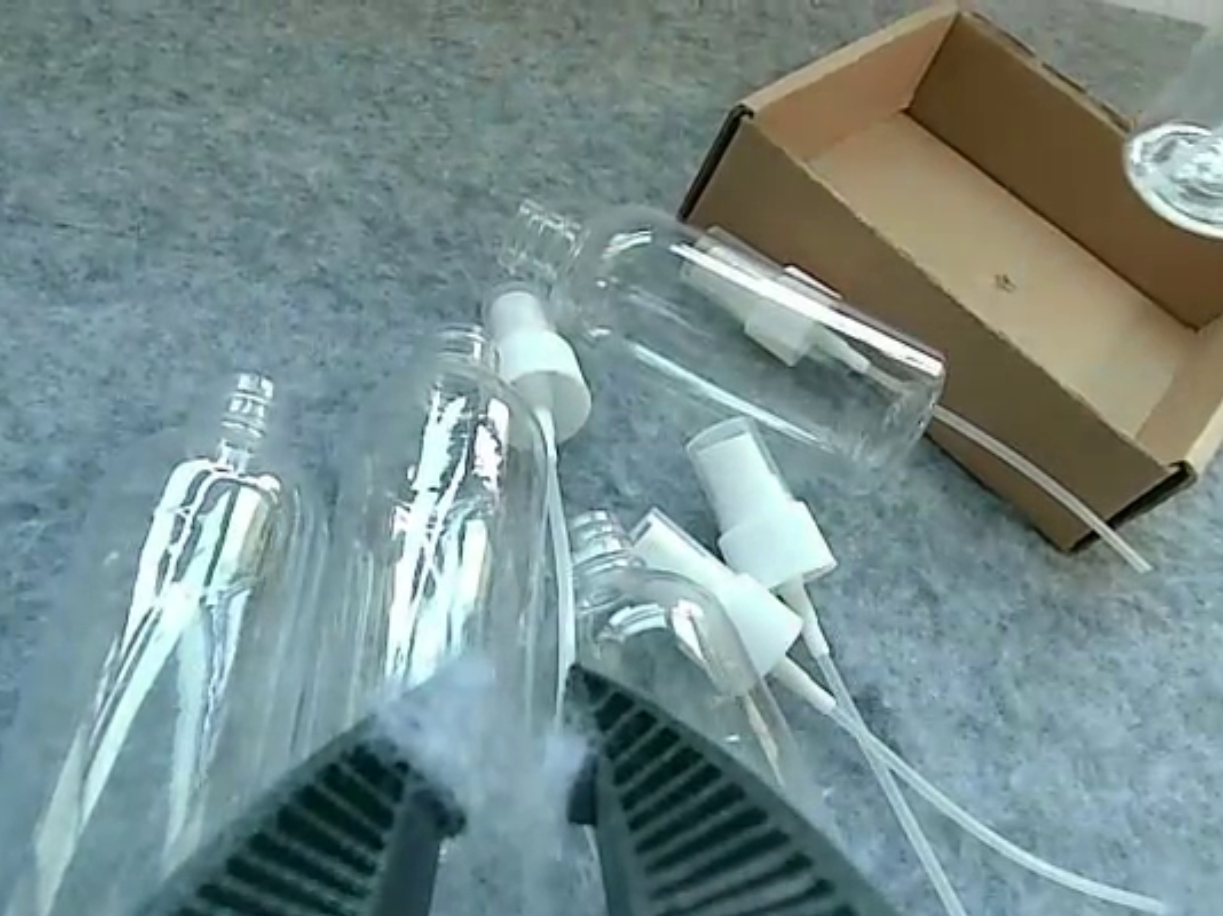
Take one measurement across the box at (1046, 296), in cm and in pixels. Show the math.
True size ≈ 15.3 cm
Edge pixels: (789, 76), (1220, 446)
Apparent size = √((1220 − 789)² + (446 − 76)²) = 568 px
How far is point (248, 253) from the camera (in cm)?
25.7
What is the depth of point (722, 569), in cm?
22.4
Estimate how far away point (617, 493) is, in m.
0.249
